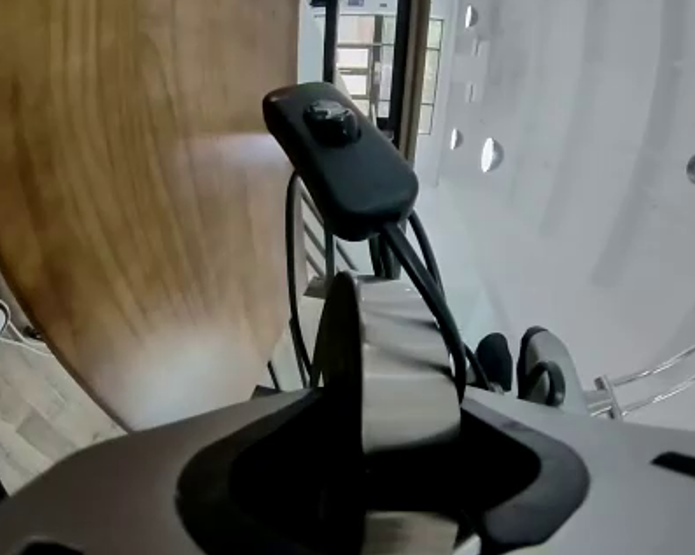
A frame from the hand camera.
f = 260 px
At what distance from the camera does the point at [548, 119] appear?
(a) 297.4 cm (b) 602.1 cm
a
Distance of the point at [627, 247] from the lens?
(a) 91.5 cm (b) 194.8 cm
b
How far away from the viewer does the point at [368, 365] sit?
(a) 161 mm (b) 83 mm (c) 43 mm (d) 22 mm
b
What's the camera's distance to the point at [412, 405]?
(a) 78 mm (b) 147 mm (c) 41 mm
a
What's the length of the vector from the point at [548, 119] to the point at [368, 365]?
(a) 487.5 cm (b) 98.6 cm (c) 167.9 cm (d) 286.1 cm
a
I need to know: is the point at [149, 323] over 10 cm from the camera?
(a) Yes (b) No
a
